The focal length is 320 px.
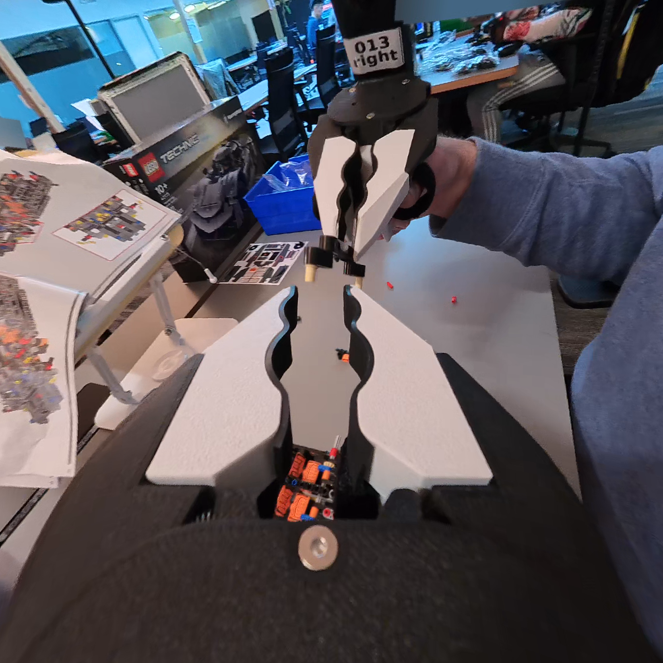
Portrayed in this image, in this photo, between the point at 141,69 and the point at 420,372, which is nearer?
the point at 420,372

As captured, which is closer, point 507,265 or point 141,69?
point 507,265

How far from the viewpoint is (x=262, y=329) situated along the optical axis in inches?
4.09

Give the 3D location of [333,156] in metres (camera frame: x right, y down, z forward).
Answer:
(0.001, -0.123, 0.224)

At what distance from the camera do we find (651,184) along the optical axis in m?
0.312

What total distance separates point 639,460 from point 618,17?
6.885 ft

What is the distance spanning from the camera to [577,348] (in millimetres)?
1197

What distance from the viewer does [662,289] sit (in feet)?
0.797

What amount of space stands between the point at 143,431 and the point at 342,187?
18.6 cm

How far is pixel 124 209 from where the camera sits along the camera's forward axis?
0.453m

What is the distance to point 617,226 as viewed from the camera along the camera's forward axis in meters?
0.323

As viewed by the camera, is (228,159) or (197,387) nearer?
(197,387)

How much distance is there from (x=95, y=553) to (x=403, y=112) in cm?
26.6

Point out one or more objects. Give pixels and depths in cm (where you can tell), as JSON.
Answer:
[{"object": "lego box", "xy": [168, 170], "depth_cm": 58.6}, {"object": "black beam", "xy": [327, 256], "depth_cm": 16.0}, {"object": "open instruction booklet", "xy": [39, 271]}, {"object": "sticker sheet", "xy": [265, 264], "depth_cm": 68.3}, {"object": "partly built lego assembly", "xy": [306, 480], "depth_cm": 32.3}]

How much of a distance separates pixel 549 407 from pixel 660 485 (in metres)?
0.113

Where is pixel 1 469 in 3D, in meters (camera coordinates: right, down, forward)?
(-0.304, 0.126, 0.291)

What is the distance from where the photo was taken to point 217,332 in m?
0.556

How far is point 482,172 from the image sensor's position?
0.309 meters
